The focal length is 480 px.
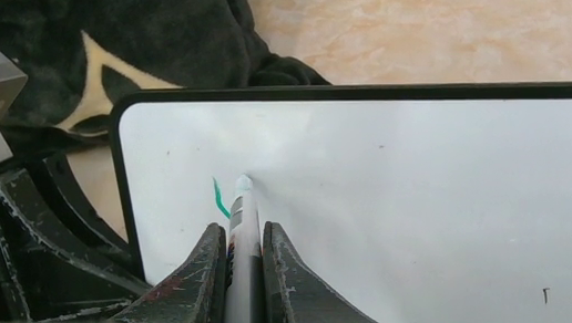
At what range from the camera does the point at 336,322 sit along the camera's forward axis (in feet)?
0.25

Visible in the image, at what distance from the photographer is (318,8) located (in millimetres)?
530

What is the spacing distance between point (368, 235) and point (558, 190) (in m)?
0.08

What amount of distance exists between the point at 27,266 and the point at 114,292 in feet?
0.15

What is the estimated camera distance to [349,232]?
0.728 ft

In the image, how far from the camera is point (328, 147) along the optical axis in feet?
0.69

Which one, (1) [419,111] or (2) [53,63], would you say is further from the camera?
(2) [53,63]

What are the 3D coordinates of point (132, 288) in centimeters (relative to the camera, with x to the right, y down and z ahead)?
(-7.8, 6.4, 23.9)

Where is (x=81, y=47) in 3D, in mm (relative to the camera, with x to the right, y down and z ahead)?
(-159, -89, 364)

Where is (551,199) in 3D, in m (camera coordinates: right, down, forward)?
(0.109, 0.016, 0.201)

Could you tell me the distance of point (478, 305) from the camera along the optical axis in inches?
8.75

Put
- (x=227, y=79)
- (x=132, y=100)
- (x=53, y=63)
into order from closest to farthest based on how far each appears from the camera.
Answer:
(x=132, y=100) < (x=53, y=63) < (x=227, y=79)

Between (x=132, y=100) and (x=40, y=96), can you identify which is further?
(x=40, y=96)

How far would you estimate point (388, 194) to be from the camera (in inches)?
8.36

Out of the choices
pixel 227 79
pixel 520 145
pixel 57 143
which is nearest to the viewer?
pixel 520 145

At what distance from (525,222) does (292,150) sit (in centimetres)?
10.4

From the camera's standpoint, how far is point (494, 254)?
0.21 metres

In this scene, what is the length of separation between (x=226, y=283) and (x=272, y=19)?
0.46 meters

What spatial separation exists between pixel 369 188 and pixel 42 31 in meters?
0.28

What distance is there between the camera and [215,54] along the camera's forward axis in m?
0.41

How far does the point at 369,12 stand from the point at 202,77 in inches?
8.26

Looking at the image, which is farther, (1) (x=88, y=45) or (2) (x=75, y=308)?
(1) (x=88, y=45)

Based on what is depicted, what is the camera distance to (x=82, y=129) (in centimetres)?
40.8
